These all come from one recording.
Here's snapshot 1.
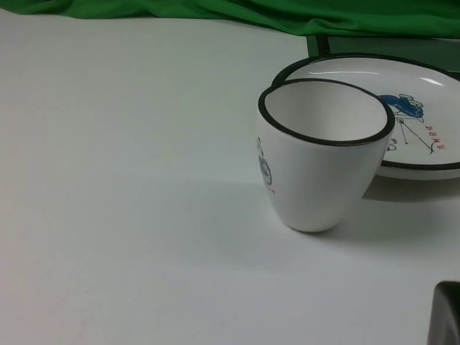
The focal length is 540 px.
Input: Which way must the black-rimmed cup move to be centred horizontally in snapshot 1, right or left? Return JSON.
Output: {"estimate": "left"}
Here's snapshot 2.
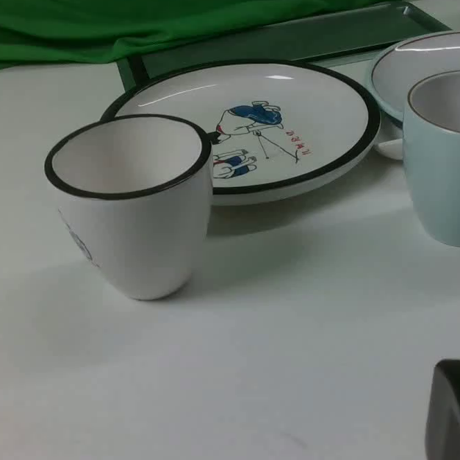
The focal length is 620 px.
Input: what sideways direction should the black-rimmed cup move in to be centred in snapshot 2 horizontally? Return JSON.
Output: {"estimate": "right"}
